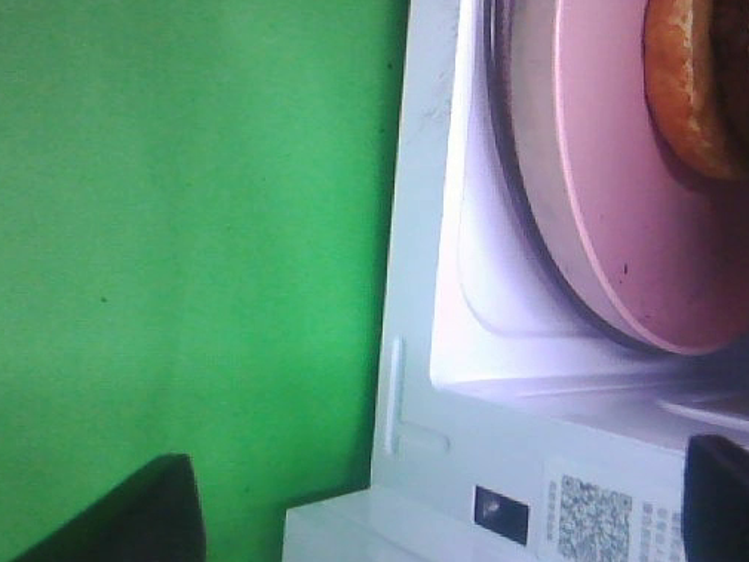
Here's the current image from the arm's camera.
How far in front of the end effector tip, along its axis, is the white microwave located at x=512, y=401? Tell me briefly. Answer: Approximately 10.5 cm.
Determine the axial distance between the fingertips and the pink plate located at x=680, y=257. Tell me briefly. Answer: Still 19.8 cm.
Tell me the sideways distance I'd have to cover to line up with the white microwave located at x=512, y=401. Tell me briefly. Answer: About 2.7 cm right, I think.
